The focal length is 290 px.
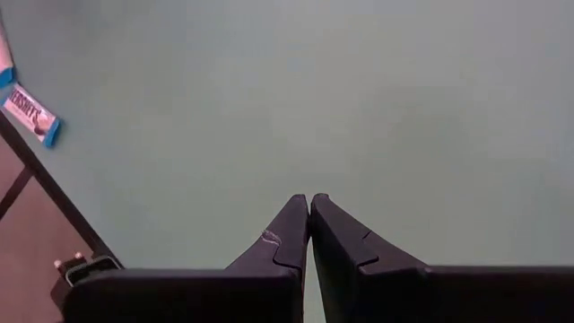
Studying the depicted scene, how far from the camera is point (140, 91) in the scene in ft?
0.935

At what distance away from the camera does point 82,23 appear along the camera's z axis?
308 millimetres

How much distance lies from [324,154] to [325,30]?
0.326ft

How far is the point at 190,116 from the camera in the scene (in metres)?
0.268

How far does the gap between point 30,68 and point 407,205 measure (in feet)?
1.386

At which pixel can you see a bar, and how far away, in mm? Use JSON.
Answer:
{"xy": [29, 114], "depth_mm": 329}

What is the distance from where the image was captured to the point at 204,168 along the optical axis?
26.4 cm

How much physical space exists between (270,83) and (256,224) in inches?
4.73

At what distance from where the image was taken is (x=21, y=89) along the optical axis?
333 mm

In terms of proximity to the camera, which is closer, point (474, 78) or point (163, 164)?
point (474, 78)

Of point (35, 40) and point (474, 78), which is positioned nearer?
point (474, 78)

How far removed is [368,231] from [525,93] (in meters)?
0.195

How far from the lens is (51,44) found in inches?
12.64

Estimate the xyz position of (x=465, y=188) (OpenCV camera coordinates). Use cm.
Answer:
(12.7, 1.9, 20.6)

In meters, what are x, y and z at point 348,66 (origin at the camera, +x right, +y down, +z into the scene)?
(0.049, -0.074, 0.228)

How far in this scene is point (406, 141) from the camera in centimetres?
21.6

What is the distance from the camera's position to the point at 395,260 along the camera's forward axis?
6.1 cm

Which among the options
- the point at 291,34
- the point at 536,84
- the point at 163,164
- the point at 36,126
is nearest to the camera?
the point at 536,84
